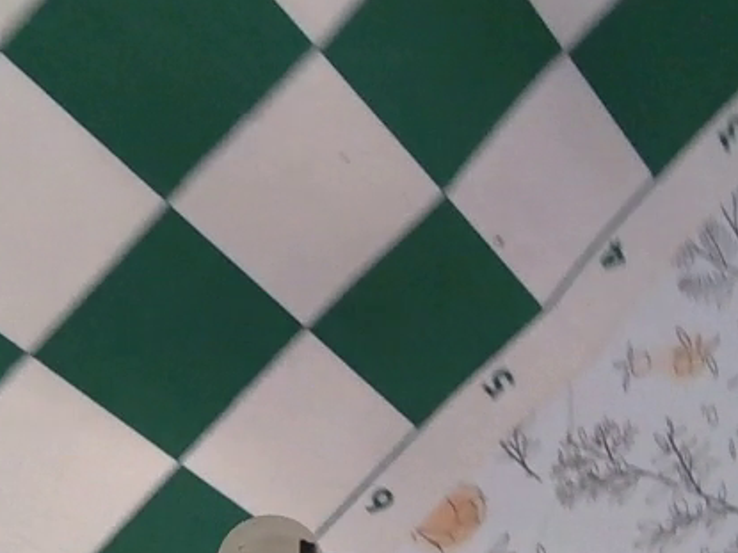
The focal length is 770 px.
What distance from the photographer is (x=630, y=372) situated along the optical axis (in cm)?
18.9

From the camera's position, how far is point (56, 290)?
130 millimetres

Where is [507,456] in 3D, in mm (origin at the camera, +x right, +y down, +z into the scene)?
(32, 42, 181)

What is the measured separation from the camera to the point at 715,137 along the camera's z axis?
0.18 m

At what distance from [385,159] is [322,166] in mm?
12

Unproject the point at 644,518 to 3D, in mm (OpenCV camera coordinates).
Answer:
(71, 63, 204)

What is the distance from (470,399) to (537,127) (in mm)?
58

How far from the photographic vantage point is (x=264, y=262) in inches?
5.63

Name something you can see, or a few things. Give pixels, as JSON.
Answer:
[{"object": "white pawn", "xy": [265, 546]}]

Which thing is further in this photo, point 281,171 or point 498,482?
point 498,482

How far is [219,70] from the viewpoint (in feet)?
0.43

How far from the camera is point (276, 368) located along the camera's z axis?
150 millimetres

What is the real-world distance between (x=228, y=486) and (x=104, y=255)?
0.180 feet

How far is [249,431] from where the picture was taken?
0.15m

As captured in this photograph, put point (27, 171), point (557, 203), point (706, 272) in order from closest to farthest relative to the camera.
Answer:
point (27, 171), point (557, 203), point (706, 272)

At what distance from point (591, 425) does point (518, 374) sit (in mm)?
29

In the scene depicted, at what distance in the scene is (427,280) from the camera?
0.515 ft

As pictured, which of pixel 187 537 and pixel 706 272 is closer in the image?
pixel 187 537
